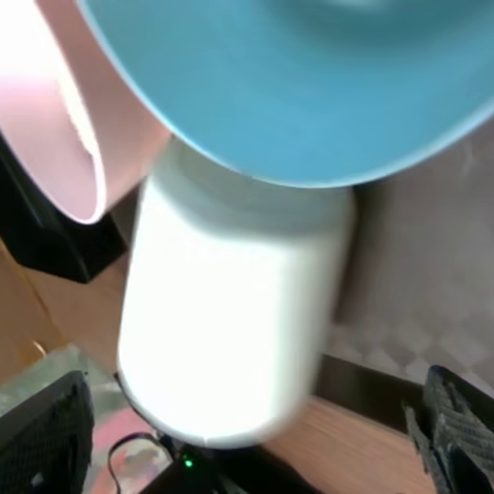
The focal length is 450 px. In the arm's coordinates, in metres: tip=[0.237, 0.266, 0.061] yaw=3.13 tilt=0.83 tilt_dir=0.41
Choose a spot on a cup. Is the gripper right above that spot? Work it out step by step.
Cup: at (227, 309)
Spot straight below the gripper: (418, 248)
Offset right in the picture: about -0.030 m
Offset up in the picture: about -0.011 m
Picture right, in the arm's axes = (cos(yaw), sin(yaw)) = (cos(3.13), sin(3.13)) = (-1.000, 0.012)
Picture up, in the arm's axes = (-sin(yaw), cos(yaw)) = (-0.012, -1.000)
Move = offset right * picture right + offset up * picture up = -0.030 * (-1.000, 0.012) + (-0.011) * (-0.012, -1.000) = (0.030, 0.011) m
Target = tip + move = (0.237, 0.266) + (0.030, 0.011) = (0.267, 0.277) m
Length of the move = sqrt(0.030^2 + 0.011^2) = 0.032 m
Lined up (within 0.02 m)? 0.032 >= 0.02, so no
